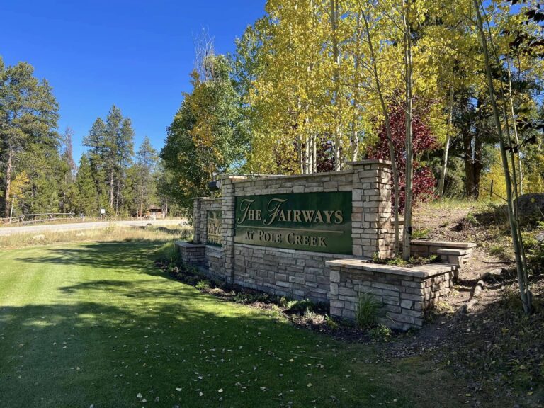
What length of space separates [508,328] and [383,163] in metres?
2.96

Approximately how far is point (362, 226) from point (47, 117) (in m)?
50.1

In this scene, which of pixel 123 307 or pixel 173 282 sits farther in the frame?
pixel 173 282

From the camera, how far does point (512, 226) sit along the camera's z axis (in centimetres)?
386

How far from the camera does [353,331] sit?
4.91 meters

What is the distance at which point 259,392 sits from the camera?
10.7ft

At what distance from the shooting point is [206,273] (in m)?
10.3

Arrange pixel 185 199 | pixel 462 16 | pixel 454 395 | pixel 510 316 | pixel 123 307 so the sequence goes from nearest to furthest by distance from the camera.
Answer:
1. pixel 454 395
2. pixel 510 316
3. pixel 462 16
4. pixel 123 307
5. pixel 185 199

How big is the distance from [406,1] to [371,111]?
2.20 meters

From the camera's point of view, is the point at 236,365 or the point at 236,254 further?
the point at 236,254

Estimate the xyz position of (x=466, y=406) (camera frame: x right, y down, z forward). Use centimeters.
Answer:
(159, 165, 274)

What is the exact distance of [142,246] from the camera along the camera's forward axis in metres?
18.1

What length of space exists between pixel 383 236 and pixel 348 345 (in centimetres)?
205

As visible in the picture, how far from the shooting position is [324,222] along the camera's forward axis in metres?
6.52

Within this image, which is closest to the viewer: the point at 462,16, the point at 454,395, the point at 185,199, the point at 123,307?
the point at 454,395

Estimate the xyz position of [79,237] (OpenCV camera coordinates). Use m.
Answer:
(-11.88, 2.08, 20.72)

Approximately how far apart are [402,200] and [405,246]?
2590 millimetres

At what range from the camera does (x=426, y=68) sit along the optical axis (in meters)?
6.20

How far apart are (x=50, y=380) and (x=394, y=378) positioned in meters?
3.64

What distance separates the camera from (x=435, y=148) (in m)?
13.2

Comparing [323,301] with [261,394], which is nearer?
[261,394]

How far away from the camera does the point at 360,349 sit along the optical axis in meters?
4.27

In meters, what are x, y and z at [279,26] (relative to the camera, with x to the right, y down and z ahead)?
(0.22, -5.21, 9.84)
